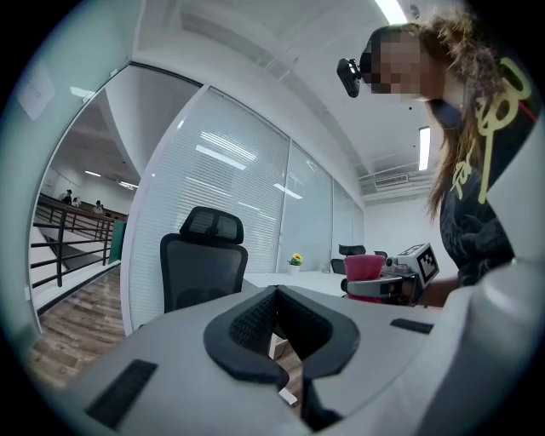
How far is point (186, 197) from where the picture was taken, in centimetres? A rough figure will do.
approx. 74 centimetres
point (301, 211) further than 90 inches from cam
no
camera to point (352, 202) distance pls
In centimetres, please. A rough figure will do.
approx. 275 centimetres
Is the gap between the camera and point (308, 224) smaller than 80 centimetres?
no
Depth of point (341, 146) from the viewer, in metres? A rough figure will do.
approx. 2.59 metres
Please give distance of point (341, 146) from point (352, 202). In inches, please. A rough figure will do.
approx. 53 inches
